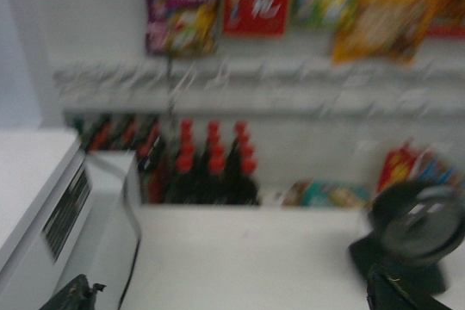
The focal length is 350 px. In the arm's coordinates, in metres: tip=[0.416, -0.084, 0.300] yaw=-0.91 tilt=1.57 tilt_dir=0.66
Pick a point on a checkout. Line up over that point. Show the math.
Checkout: pixel (258, 275)
Where the gripper would land: below the image
Offset right in the image ≈ 0.082 m
Offset up in the image ≈ 0.264 m
Image right, in the arm's axes = (cos(yaw), sin(yaw)) = (cos(-0.91), sin(-0.91)) = (0.614, -0.790)
Image up, in the arm's axes = (-sin(yaw), cos(yaw)) = (0.790, 0.614)
Move = offset right × image right + offset up × image up = 0.082 × (0.614, -0.790) + 0.264 × (0.790, 0.614) = (0.259, 0.097) m
New position = tip + move = (0.416, -0.084) + (0.259, 0.097) = (0.675, 0.013) m
Length of the move = √(0.259² + 0.097²) = 0.277 m
Lined up before moving (within 0.02 m)? 0.277 ≥ 0.02, so no
